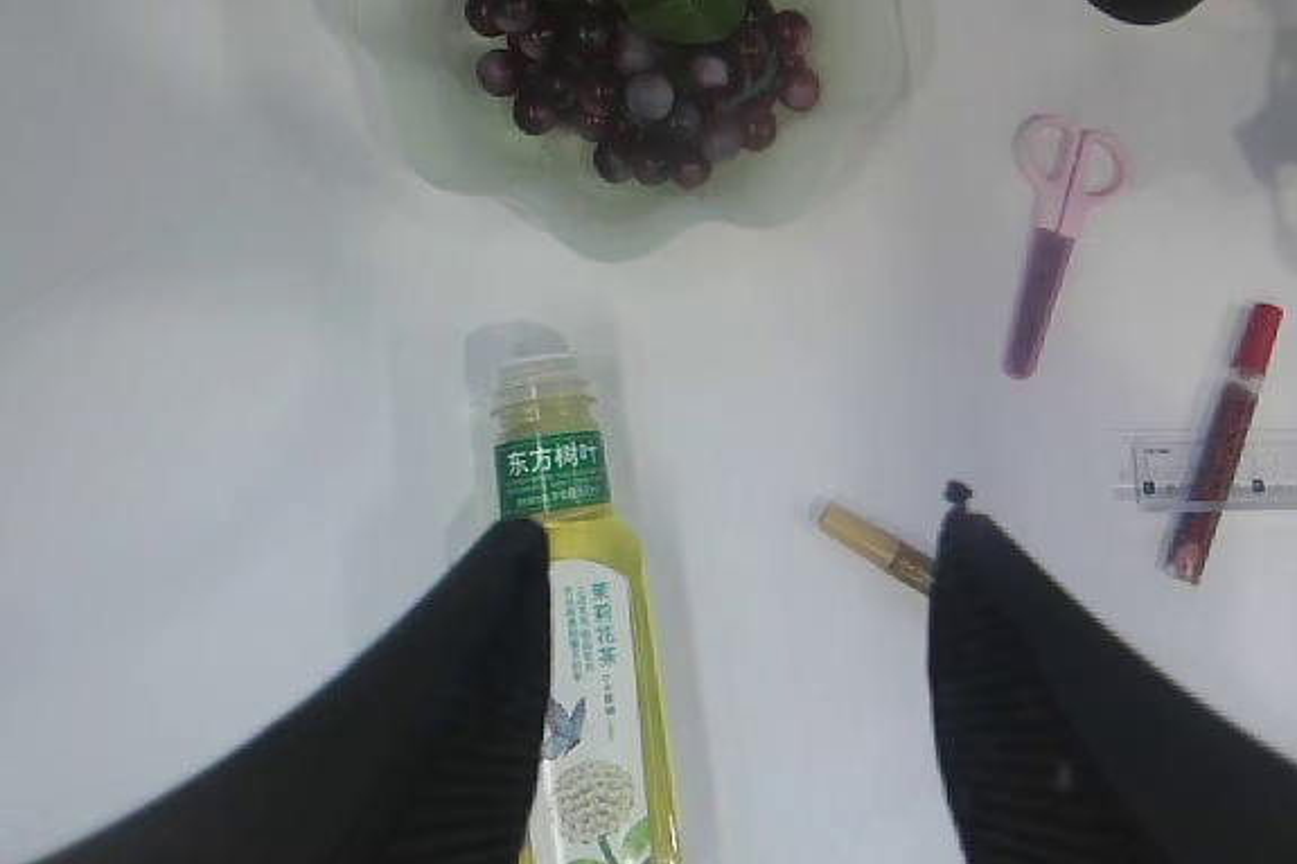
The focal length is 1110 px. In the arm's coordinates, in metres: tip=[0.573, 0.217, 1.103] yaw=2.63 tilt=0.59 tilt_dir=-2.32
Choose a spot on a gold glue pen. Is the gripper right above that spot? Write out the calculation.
Gold glue pen: at (840, 522)
Where the gripper would land: (606, 548)
Gap right in the picture ≈ 0.098 m
Gap up in the picture ≈ 0.011 m
Picture right, in the arm's axes = (cos(yaw), sin(yaw)) = (cos(2.63), sin(2.63)) = (-0.872, 0.490)
Picture up, in the arm's axes = (-sin(yaw), cos(yaw)) = (-0.490, -0.872)
Move = gap right × picture right + gap up × picture up = 0.098 × (-0.872, 0.490) + 0.011 × (-0.490, -0.872) = (-0.091, 0.038) m
Target = tip + move = (0.573, 0.217) + (-0.091, 0.038) = (0.482, 0.255) m
Distance to move = √((-0.091)² + 0.038²) = 0.099 m
Lined up (within 0.02 m)? 0.099 ≥ 0.02, so no
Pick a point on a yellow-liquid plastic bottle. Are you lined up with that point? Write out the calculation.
Yellow-liquid plastic bottle: at (603, 815)
Where the gripper would land: (606, 548)
Gap right in the picture ≈ 0.001 m
Gap up in the picture ≈ -0.086 m
Picture right, in the arm's axes = (cos(yaw), sin(yaw)) = (cos(2.63), sin(2.63)) = (-0.872, 0.490)
Picture up, in the arm's axes = (-sin(yaw), cos(yaw)) = (-0.490, -0.872)
Move = gap right × picture right + gap up × picture up = 0.001 × (-0.872, 0.490) + (-0.086) × (-0.490, -0.872) = (0.041, 0.075) m
Target = tip + move = (0.573, 0.217) + (0.041, 0.075) = (0.614, 0.292) m
Distance to move = √(0.041² + 0.075²) = 0.085 m
Lined up (within 0.02 m)? 0.085 ≥ 0.02, so no
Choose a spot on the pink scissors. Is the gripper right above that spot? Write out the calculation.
Pink scissors: at (1074, 165)
Where the gripper would land: (606, 548)
Gap right in the picture ≈ 0.212 m
Gap up in the picture ≈ 0.173 m
Picture right, in the arm's axes = (cos(yaw), sin(yaw)) = (cos(2.63), sin(2.63)) = (-0.872, 0.490)
Picture up, in the arm's axes = (-sin(yaw), cos(yaw)) = (-0.490, -0.872)
Move = gap right × picture right + gap up × picture up = 0.212 × (-0.872, 0.490) + 0.173 × (-0.490, -0.872) = (-0.270, -0.047) m
Target = tip + move = (0.573, 0.217) + (-0.270, -0.047) = (0.303, 0.170) m
Distance to move = √((-0.270)² + (-0.047)²) = 0.274 m
Lined up (within 0.02 m)? 0.274 ≥ 0.02, so no
